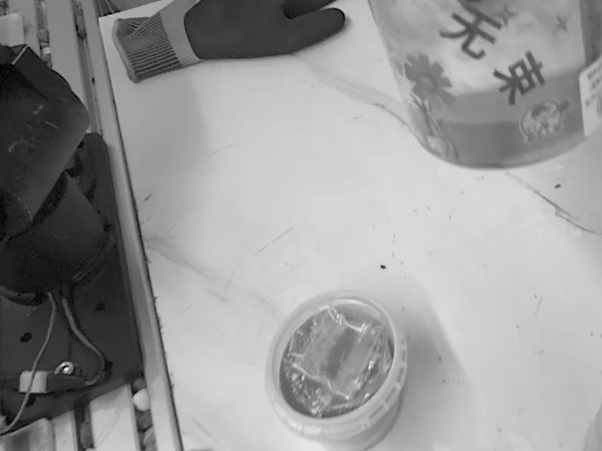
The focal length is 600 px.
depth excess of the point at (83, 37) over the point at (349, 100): 4.5 inches
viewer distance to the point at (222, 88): 21.5 inches
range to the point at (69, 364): 16.6 inches
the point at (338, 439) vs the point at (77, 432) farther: The point at (77, 432)
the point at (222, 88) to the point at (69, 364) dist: 9.0 inches
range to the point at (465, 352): 14.7 inches
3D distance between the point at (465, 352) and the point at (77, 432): 8.9 inches
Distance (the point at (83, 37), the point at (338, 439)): 17.9 inches
